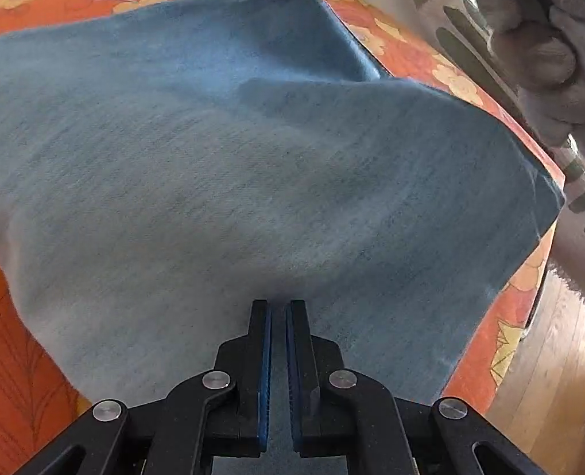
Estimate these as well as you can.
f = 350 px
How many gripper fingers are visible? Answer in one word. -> Two
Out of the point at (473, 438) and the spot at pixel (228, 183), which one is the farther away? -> The spot at pixel (228, 183).
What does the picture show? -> A black gripper is over a blue-grey cloth lying on an orange floral surface, with a blurry grey object at the upper right.
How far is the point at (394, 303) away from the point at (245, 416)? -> 8.4 centimetres.
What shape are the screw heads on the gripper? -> The screw heads are round.
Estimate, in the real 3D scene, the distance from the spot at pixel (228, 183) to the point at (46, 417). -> 12.3 centimetres.
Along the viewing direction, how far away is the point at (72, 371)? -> 10.0 centimetres.
